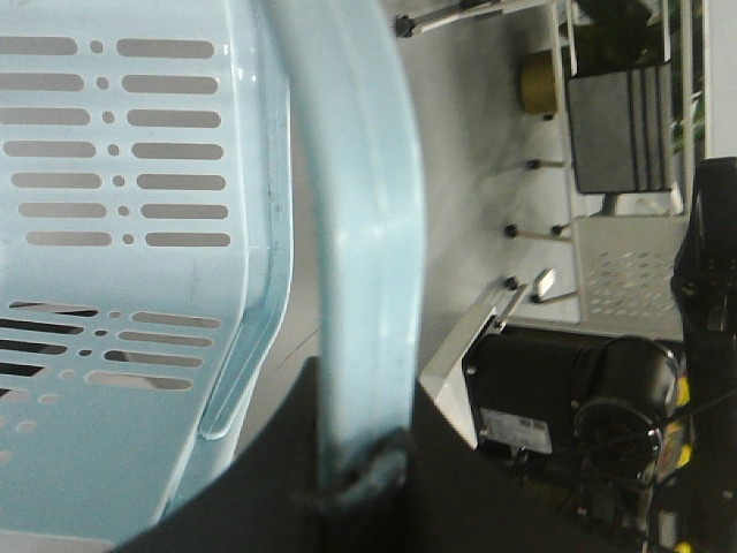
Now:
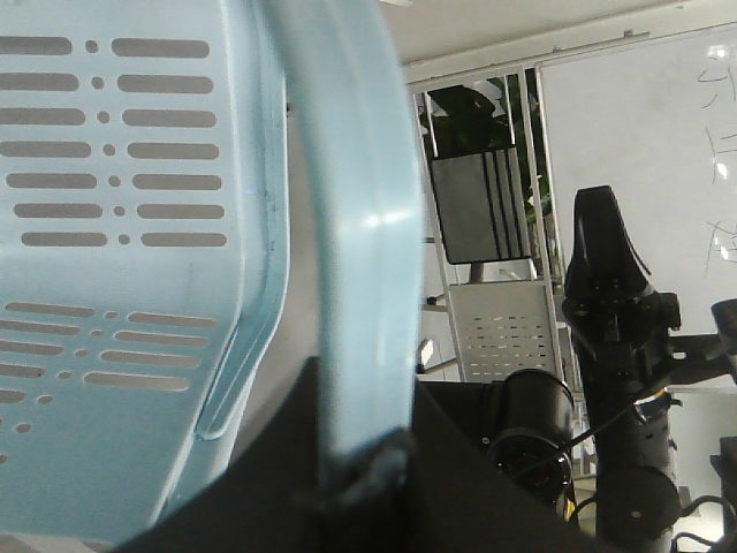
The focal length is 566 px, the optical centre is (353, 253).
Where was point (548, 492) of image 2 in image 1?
[635, 462]
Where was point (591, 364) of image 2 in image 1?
[694, 344]
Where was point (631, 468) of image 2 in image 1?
[731, 449]
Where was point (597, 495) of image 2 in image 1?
[691, 469]
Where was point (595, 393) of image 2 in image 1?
[700, 373]
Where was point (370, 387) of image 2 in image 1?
moved
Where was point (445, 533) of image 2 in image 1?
on the gripper
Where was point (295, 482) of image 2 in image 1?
on the gripper
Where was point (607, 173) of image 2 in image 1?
out of view
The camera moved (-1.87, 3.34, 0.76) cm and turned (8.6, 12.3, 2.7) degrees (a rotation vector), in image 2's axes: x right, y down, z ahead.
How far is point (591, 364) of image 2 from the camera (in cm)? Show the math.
Match in image 1: (694, 344)
Lens distortion: small
Corrected for the turn = (694, 344) rotated by (-8.6, -12.3, -2.7) degrees = (558, 408)
Shift in y = 408 - 364 = 44 px
Pixels from centre = 408 - 253 = 155 px
Depth = (focal length × move down - pixels from centre × move ahead) / shift = (566 × 3.34 - 155 × 0.76) / 44 = (1890.44 - 117.8) / 44 = 1772.64 / 44 = 40.3 cm
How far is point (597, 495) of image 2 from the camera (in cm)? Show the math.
Match in image 1: (691, 469)
Lens distortion: small
Corrected for the turn = (691, 469) rotated by (-8.6, -12.3, -2.7) degrees = (570, 532)
Shift in y = 532 - 495 = 37 px
Pixels from centre = 532 - 253 = 279 px
Depth = (focal length × move down - pixels from centre × move ahead) / shift = (566 × 3.34 - 279 × 0.76) / 37 = (1890.44 - 212.04) / 37 = 1678.4 / 37 = 45.4 cm
